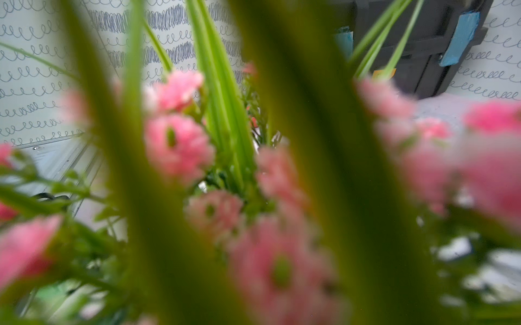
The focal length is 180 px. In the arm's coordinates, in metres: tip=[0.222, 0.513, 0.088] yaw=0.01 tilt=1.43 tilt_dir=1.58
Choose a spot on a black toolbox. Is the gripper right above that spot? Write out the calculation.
Black toolbox: pixel (422, 78)
Spot straight below the gripper: (263, 316)
Error right in the picture ≈ 0.303 m
Error up in the picture ≈ 0.308 m
Picture right, in the arm's axes = (cos(yaw), sin(yaw)) = (cos(0.01), sin(0.01)) = (1.000, 0.010)
Picture up, in the arm's axes = (-sin(yaw), cos(yaw)) = (-0.010, 1.000)
Move = error right × picture right + error up × picture up = 0.303 × (1.000, 0.010) + 0.308 × (-0.010, 1.000) = (0.300, 0.311) m
Target = tip + move = (0.222, 0.513) + (0.300, 0.311) = (0.522, 0.824) m
Length of the move = √(0.300² + 0.311²) = 0.432 m
Lined up (within 0.02 m)? 0.432 ≥ 0.02, so no
